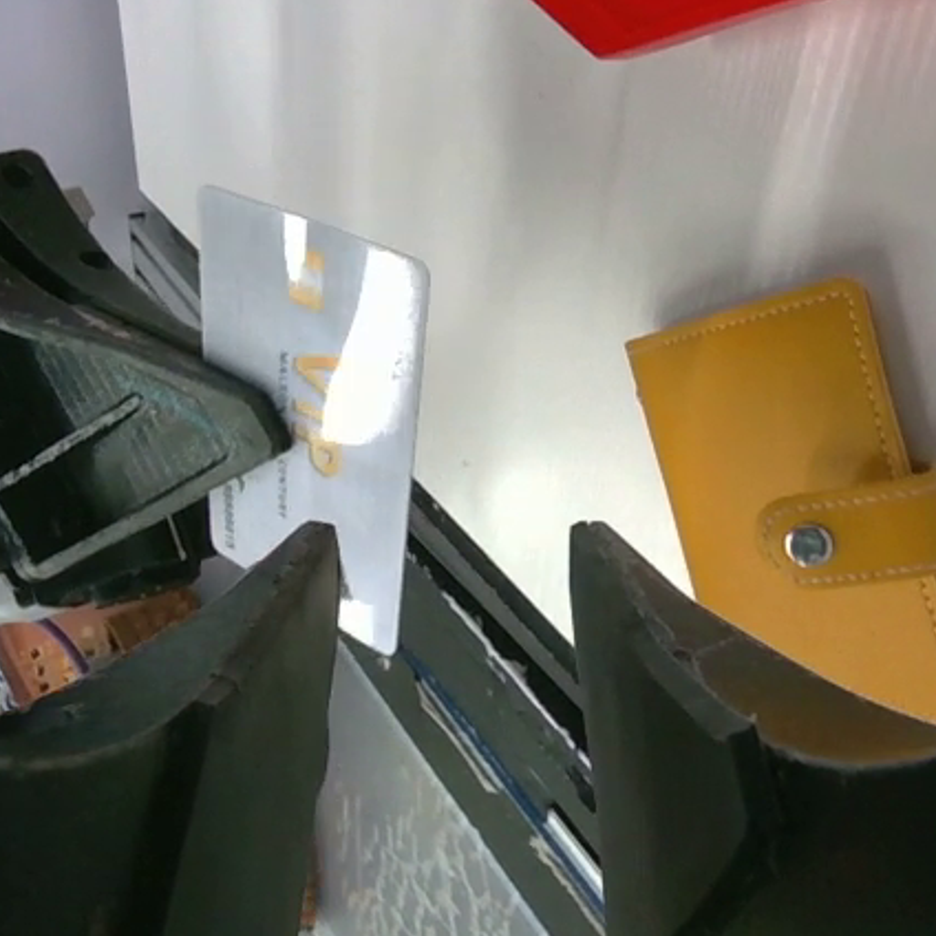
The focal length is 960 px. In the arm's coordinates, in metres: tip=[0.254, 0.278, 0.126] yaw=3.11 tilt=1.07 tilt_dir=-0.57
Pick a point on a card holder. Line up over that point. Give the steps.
Card holder: pixel (813, 522)
Where the gripper would land: (872, 401)
Error right in the picture: about 0.002 m
Error up in the picture: about -0.023 m
Picture right, in the arm's axes = (cos(yaw), sin(yaw)) = (cos(3.11), sin(3.11)) = (-1.000, 0.032)
Picture up, in the arm's axes = (-sin(yaw), cos(yaw)) = (-0.032, -1.000)
Move = error right * picture right + error up * picture up = 0.002 * (-1.000, 0.032) + (-0.023) * (-0.032, -1.000) = (-0.001, 0.023) m
Goal = tip + move = (0.254, 0.278) + (-0.001, 0.023) = (0.253, 0.301) m
Distance to move = sqrt((-0.001)^2 + 0.023^2) = 0.023 m
Already lined up (within 0.02 m)? 0.023 >= 0.02, so no
